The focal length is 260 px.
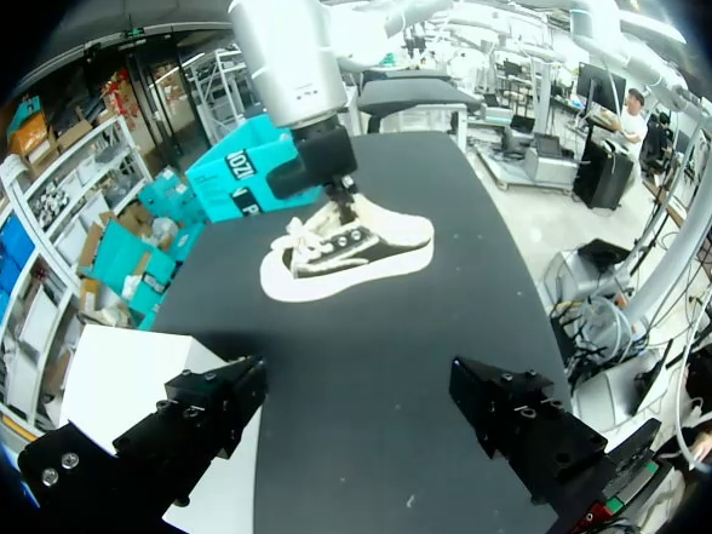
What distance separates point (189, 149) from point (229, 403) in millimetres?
4098

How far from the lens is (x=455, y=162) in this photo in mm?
584

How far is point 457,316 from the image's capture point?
1.019 ft

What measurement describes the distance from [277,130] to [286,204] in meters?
0.407

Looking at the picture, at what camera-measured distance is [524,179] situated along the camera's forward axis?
5.252ft

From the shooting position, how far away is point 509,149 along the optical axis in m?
1.848

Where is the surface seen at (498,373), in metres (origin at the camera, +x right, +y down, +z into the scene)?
(0.052, 0.039, 0.077)

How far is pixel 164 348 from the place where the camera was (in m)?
0.181

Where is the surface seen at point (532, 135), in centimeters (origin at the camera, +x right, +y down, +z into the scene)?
(158.8, -120.9, 168.3)

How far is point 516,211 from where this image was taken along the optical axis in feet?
4.919

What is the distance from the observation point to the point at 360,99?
4.287ft

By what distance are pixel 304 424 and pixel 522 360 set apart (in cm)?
27.1

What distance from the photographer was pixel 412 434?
225 mm

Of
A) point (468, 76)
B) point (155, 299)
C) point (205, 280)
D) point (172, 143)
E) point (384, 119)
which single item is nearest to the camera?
point (205, 280)

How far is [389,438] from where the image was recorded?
226 millimetres

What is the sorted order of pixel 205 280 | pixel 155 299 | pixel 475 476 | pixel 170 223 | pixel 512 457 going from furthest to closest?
pixel 170 223, pixel 155 299, pixel 205 280, pixel 475 476, pixel 512 457

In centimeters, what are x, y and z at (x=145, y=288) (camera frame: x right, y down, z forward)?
(-107.1, 10.3, 97.6)

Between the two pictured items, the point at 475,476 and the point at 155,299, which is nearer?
the point at 475,476

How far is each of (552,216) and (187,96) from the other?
464.6 centimetres

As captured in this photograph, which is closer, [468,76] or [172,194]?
[172,194]

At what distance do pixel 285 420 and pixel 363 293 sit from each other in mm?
202

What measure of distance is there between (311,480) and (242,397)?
0.220 meters

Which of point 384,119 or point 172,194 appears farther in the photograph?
point 172,194
